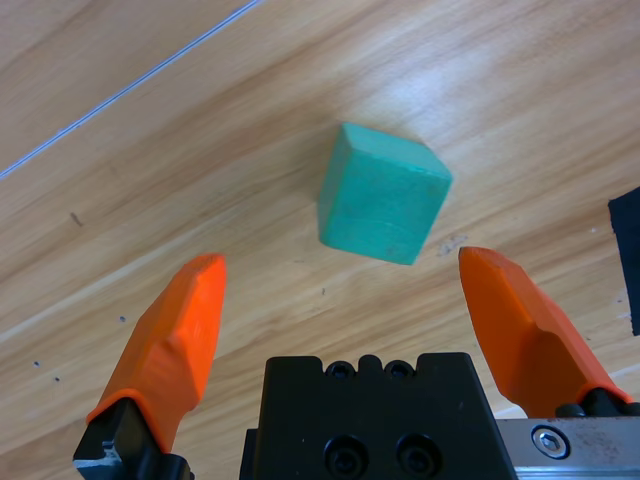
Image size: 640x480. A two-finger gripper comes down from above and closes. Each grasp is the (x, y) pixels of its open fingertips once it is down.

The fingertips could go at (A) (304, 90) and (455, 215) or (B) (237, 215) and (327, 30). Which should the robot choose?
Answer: A

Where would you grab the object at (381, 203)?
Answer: [[340, 259], [441, 96]]

